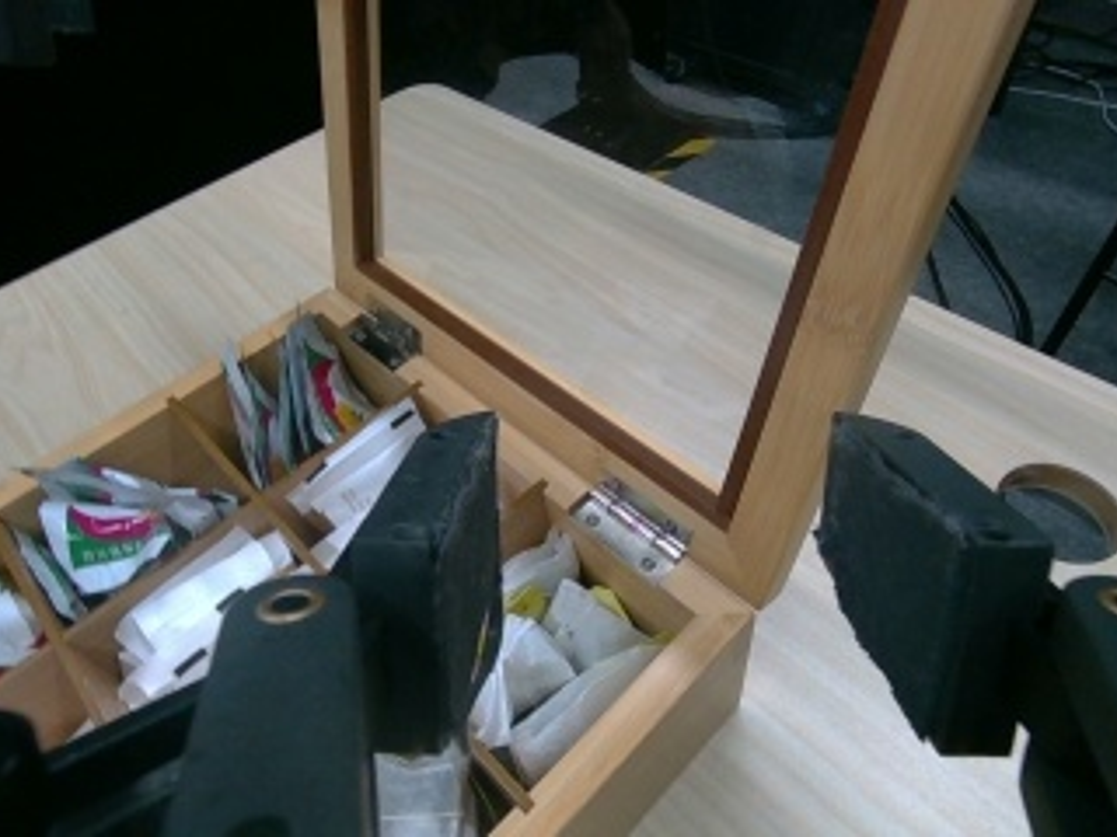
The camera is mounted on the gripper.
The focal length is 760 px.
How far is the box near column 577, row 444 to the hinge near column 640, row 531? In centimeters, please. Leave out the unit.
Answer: 3.6
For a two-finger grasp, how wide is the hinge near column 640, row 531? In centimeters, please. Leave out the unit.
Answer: 1.9
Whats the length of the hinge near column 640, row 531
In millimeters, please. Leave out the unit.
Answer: 37
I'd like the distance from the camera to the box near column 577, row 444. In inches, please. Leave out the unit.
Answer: 9.9
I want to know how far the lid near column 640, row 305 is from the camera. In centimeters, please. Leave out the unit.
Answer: 22.5
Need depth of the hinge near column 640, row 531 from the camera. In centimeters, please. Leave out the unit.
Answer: 23.9
